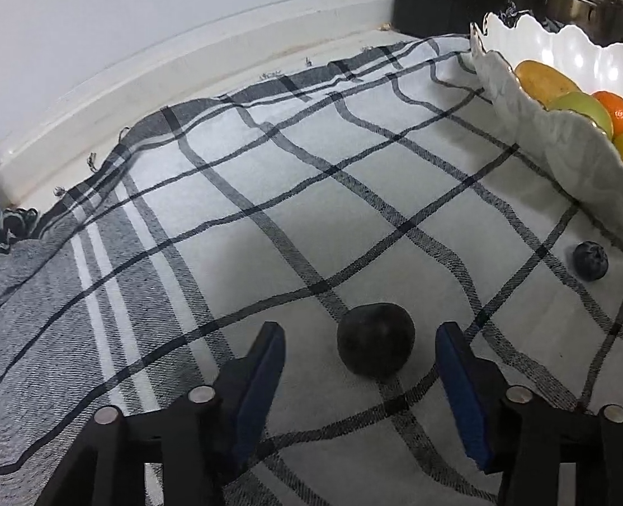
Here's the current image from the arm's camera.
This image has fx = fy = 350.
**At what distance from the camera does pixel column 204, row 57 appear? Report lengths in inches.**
Measured from the camera, pixel column 204, row 57 is 11.6 in away.

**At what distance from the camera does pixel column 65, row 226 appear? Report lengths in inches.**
Measured from the camera, pixel column 65, row 226 is 7.8 in away.

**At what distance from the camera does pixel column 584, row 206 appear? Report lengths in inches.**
Measured from the camera, pixel column 584, row 206 is 6.3 in away.

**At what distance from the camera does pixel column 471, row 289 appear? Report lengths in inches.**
Measured from the camera, pixel column 471, row 289 is 5.6 in away.

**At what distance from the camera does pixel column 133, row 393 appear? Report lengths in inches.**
Measured from the camera, pixel column 133, row 393 is 5.2 in away.

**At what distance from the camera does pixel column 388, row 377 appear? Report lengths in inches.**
Measured from the camera, pixel column 388, row 377 is 4.9 in away.

